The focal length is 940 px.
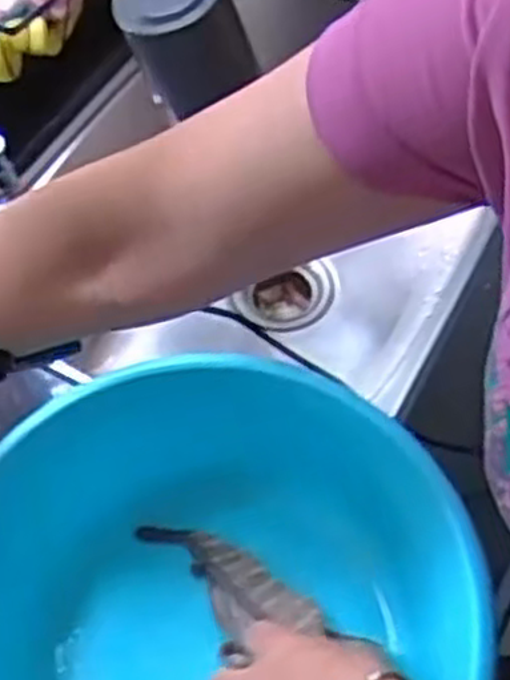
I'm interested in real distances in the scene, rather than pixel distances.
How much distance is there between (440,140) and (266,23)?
751mm

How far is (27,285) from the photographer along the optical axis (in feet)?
1.390

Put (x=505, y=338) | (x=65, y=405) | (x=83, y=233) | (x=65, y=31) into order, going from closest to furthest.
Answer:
(x=505, y=338)
(x=83, y=233)
(x=65, y=405)
(x=65, y=31)

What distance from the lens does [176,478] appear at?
65.9 cm

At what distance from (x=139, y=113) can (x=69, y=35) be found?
0.188 metres

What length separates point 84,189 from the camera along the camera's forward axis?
41.5cm

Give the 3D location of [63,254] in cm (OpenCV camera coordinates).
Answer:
(-8.5, -3.8, 41.7)

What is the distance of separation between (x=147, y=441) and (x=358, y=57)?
0.367m

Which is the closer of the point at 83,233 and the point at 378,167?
the point at 378,167

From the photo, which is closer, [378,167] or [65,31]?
[378,167]

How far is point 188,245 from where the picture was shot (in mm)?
393

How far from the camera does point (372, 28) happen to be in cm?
32.1

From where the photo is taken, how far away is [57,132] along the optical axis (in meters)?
0.878

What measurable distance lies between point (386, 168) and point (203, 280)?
10.3 centimetres

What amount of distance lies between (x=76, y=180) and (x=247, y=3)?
65.1cm

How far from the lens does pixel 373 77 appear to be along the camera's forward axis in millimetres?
320

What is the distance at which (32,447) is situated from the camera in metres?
0.582

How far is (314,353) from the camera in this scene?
95.6 centimetres

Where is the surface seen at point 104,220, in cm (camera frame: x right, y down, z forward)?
(-6.5, -5.2, 40.9)

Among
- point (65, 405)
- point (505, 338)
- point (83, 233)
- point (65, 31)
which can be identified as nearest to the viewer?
point (505, 338)

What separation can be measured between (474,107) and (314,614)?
1.306 ft

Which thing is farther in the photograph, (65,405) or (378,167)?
(65,405)

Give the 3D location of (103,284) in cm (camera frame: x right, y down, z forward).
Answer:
(-6.7, -2.5, 41.6)
